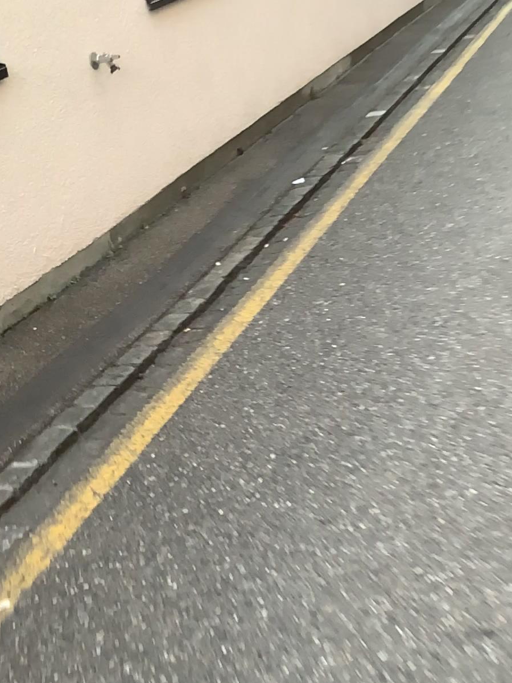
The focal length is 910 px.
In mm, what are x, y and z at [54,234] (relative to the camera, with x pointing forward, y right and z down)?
(4176, -919, -488)

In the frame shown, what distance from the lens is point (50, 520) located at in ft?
8.28

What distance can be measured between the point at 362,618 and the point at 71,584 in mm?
762

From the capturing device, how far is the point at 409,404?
8.86ft

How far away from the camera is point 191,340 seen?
348cm

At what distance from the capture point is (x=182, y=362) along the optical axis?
332cm

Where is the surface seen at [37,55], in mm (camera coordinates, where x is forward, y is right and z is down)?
(4083, -964, -1261)

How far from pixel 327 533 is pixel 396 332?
1.14 m

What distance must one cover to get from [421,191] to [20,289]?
2020 mm

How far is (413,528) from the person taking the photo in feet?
7.08

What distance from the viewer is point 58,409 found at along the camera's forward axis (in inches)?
122

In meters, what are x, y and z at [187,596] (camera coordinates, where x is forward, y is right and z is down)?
(2.10, -0.16, 0.60)

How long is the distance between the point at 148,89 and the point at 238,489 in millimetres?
3065

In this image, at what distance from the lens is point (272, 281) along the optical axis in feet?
12.8

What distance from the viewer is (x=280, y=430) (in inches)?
108

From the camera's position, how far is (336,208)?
4.62 metres
